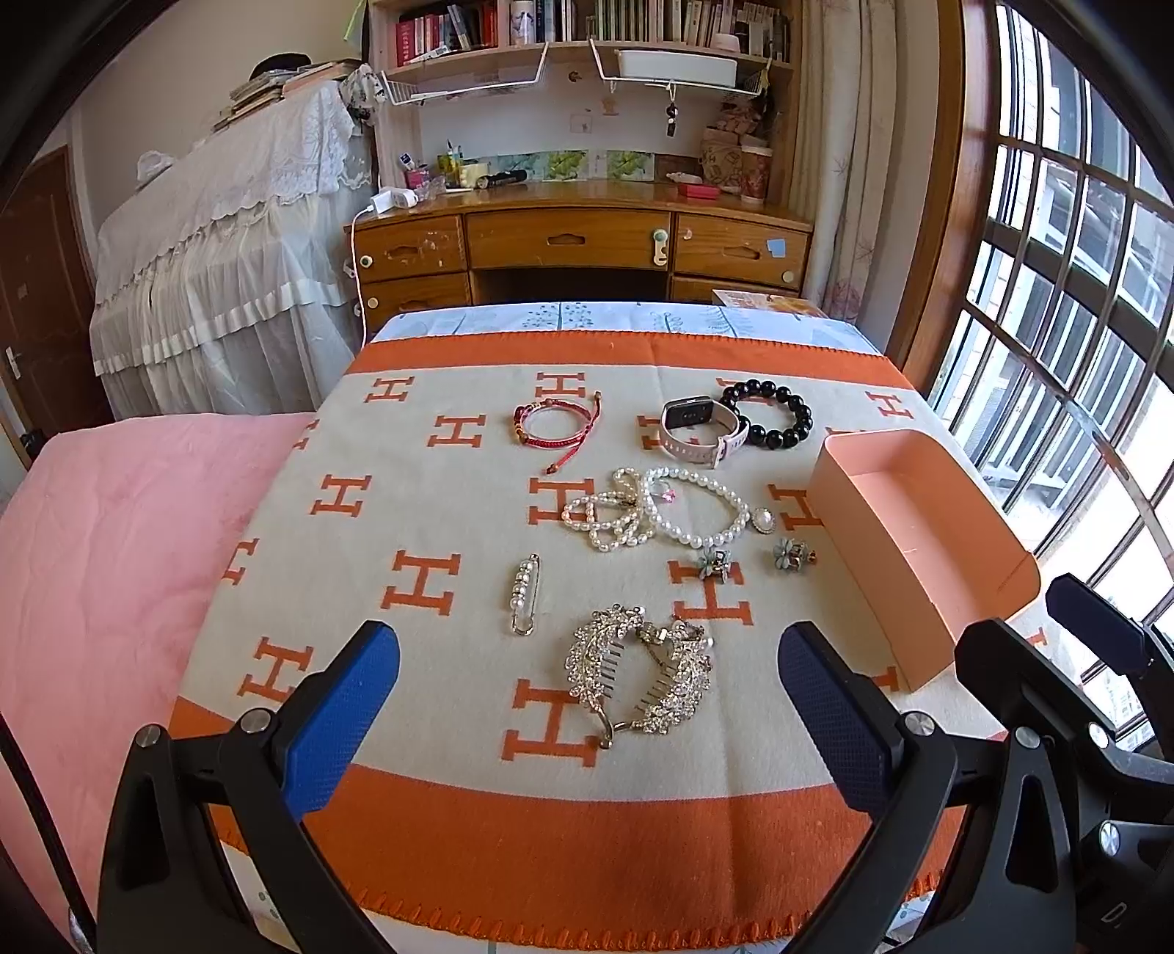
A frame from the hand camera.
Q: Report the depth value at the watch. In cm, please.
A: 35.2 cm
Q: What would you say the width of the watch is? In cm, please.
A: 6.8 cm
